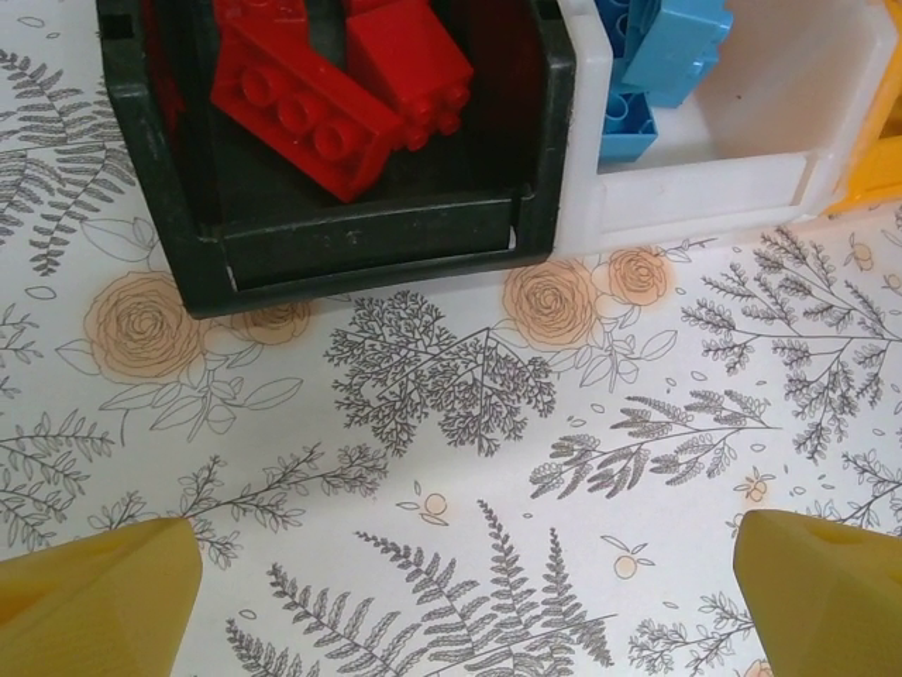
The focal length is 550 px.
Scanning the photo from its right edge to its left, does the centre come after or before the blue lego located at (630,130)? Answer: after
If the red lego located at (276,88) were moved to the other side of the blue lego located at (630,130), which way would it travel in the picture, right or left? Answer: right
